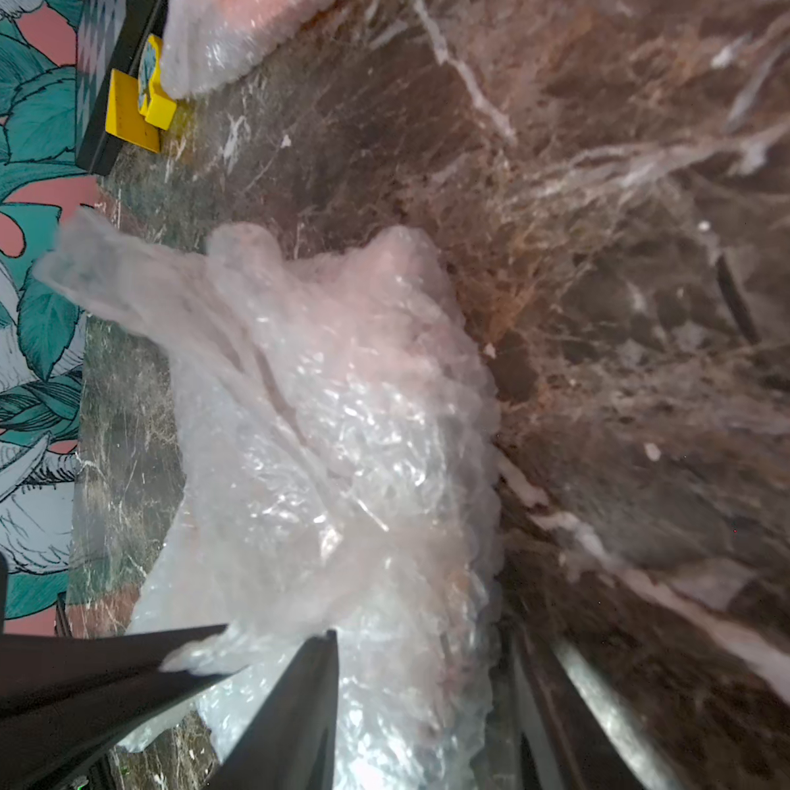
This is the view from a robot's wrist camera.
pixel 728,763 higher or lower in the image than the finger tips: Lower.
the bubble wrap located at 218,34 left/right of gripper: Left.
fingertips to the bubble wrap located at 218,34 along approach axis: 17.5 cm.
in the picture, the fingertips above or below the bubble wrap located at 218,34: Below.
